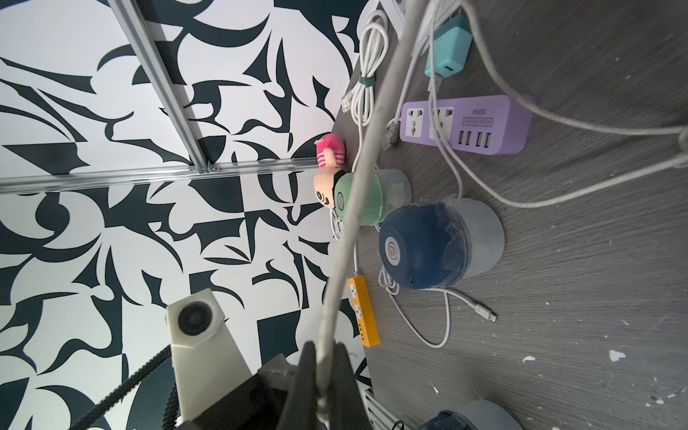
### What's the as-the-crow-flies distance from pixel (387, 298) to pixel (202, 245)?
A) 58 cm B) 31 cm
A)

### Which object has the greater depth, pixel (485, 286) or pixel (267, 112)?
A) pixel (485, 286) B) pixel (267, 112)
B)

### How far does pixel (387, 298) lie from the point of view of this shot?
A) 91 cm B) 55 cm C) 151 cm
B)

